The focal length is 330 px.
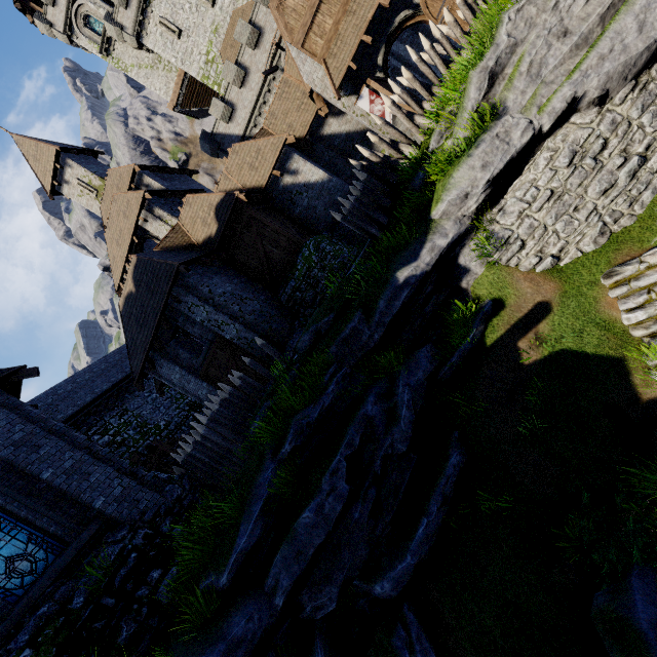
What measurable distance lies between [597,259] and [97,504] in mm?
14106

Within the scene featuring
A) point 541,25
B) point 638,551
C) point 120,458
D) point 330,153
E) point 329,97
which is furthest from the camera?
point 330,153

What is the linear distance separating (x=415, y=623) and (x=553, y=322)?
737cm

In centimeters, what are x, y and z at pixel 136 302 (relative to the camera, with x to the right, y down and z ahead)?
(-924, -126, 1577)

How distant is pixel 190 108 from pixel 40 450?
41.5m

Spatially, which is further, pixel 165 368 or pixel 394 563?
pixel 165 368

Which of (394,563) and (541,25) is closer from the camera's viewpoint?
(394,563)

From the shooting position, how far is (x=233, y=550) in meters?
6.51

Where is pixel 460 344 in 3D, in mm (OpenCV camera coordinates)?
(3677, 444, 9156)

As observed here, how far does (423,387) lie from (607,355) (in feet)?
13.4

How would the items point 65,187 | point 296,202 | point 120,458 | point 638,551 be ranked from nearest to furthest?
point 638,551
point 120,458
point 296,202
point 65,187

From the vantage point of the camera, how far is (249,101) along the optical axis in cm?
2906

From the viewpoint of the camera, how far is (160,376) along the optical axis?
16328 millimetres

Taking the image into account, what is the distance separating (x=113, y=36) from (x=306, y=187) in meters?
34.5

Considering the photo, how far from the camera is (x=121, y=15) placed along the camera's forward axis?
32438 mm

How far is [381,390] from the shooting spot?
840 centimetres

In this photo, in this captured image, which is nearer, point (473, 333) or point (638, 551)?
point (638, 551)

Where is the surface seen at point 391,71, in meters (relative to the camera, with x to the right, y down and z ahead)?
(5.15, -20.96, 26.78)

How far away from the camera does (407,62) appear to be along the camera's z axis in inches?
942

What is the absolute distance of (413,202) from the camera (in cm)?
1013

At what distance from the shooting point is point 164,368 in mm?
15820

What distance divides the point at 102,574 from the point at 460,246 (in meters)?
11.8

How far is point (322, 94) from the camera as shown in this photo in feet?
51.1
